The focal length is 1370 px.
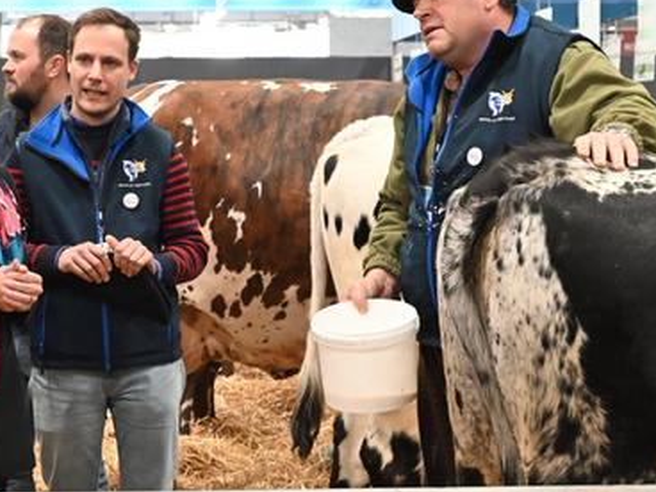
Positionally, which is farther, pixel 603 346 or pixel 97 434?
pixel 97 434

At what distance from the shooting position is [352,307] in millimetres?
2837

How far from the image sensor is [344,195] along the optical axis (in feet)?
14.4

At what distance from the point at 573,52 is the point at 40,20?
75.5 inches

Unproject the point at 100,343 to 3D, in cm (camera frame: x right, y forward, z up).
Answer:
(-52, 310, -22)

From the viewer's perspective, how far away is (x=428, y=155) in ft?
10.1

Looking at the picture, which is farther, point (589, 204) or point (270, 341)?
point (270, 341)

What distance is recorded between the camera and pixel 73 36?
316 cm

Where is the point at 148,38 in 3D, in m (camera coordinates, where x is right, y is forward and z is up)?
(-2.89, 21.96, 3.35)

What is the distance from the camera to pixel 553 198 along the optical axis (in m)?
2.36

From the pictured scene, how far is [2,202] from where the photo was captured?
2.87m

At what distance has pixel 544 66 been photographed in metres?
2.89

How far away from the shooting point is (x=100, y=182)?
10.3 feet

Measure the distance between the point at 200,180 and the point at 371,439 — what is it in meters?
2.04

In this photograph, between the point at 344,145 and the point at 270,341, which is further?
the point at 270,341

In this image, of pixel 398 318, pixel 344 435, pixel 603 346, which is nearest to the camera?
pixel 603 346

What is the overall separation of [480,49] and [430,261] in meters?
0.47

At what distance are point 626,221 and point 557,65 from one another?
0.67 m

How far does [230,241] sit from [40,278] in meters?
2.77

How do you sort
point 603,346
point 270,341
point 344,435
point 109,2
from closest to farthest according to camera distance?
point 603,346 → point 344,435 → point 270,341 → point 109,2

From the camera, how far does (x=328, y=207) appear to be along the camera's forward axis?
4441mm

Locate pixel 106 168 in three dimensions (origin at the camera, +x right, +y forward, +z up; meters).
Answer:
(-0.52, 3.16, 0.18)

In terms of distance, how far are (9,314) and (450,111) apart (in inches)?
41.5
